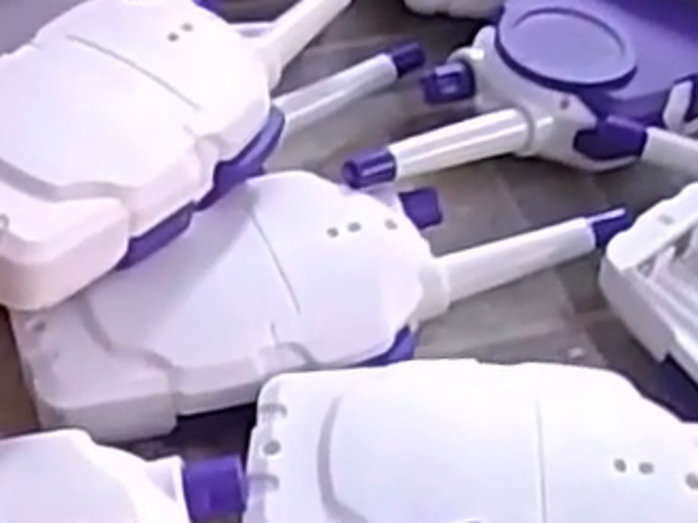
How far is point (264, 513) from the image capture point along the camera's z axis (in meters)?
0.28

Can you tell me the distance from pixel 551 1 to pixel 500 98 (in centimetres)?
4.5

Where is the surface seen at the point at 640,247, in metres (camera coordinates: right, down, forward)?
(0.077, -0.004, 0.339)

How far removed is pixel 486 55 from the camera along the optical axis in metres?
0.38

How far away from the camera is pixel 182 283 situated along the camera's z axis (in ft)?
1.04

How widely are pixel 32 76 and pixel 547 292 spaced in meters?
0.15

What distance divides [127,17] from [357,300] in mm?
96

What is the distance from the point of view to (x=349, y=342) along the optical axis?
0.32 meters

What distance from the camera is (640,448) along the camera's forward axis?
0.29 meters

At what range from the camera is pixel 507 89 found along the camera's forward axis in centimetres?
37.3

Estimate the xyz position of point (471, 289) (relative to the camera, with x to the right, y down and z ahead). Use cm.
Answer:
(3.3, 0.7, 34.4)

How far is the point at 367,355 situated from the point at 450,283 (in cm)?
3.6

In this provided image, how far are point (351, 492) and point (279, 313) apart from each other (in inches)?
2.01

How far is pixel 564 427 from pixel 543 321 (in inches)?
2.74

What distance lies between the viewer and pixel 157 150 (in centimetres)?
30.1

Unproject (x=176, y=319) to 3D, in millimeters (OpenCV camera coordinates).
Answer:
(-42, 14, 311)

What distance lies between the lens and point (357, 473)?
0.29 m

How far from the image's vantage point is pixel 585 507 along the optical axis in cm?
28.3
